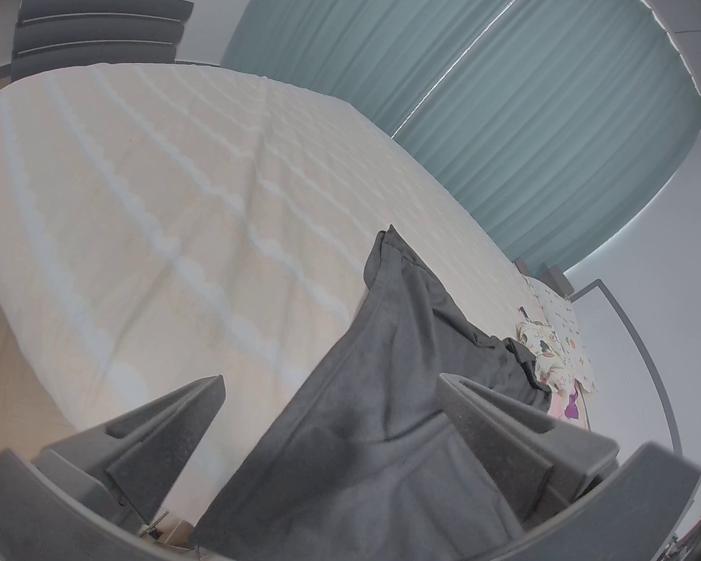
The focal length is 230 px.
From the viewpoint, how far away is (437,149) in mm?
1382

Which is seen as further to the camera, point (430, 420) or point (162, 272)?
point (430, 420)

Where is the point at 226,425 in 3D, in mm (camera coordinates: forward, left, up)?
(111, 69, -85)

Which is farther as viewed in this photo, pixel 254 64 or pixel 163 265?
pixel 254 64

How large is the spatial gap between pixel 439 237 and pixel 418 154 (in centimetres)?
120.1

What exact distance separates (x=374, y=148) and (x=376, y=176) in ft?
0.900

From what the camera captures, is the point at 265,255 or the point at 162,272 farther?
the point at 265,255

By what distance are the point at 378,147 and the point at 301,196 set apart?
0.626 meters

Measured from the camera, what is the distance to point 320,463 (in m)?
0.123

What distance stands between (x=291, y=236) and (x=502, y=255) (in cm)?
135.4

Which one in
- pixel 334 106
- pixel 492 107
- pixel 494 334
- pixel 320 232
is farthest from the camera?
pixel 492 107

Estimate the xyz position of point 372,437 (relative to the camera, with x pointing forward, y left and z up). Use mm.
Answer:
(155, -18, -116)

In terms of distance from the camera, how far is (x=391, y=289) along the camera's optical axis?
259 millimetres

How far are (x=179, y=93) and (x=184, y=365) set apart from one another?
41.3cm

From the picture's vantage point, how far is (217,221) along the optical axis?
17.5cm

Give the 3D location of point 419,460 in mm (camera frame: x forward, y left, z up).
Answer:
(166, -61, -152)

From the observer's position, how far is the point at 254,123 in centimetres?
31.4

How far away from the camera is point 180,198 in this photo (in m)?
0.163

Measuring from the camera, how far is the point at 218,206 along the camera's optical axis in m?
0.184

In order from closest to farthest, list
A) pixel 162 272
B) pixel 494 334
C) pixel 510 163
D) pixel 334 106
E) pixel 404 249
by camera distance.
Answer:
1. pixel 162 272
2. pixel 404 249
3. pixel 494 334
4. pixel 334 106
5. pixel 510 163

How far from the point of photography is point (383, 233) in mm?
355

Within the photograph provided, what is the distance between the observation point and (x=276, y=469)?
0.108 meters

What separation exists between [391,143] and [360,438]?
3.884 feet
